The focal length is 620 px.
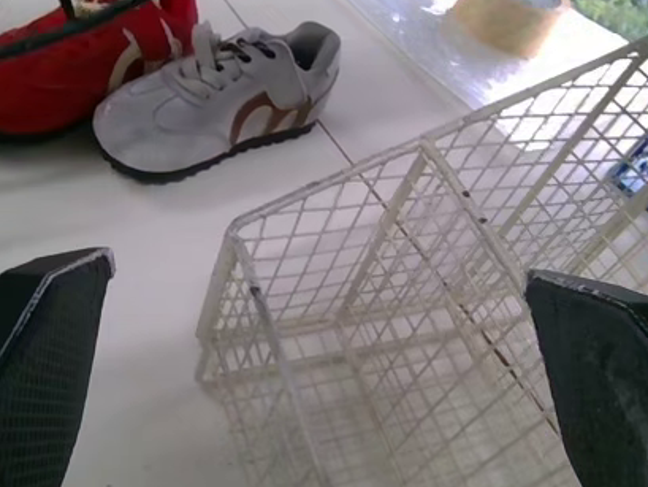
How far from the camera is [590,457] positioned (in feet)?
0.27

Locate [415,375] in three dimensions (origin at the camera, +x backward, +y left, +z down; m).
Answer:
(-0.295, -0.043, 0.063)

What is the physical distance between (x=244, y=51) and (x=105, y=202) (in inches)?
4.73

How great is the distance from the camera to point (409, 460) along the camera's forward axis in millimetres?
261

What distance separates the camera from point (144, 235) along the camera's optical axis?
1.032ft

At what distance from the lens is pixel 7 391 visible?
0.199ft

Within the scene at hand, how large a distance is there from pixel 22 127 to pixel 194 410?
0.19 metres

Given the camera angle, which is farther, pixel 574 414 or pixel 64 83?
pixel 64 83

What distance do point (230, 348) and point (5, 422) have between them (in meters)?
0.22

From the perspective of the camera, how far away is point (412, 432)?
0.27 meters

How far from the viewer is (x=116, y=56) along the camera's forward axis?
0.35 meters

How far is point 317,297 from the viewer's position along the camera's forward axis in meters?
0.32

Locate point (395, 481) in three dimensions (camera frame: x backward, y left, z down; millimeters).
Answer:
(-252, -29, 98)

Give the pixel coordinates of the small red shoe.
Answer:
[59,56]

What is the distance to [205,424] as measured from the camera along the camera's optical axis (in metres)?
0.25

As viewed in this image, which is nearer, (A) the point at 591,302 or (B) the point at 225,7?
(A) the point at 591,302

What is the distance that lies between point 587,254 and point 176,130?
23.8 cm
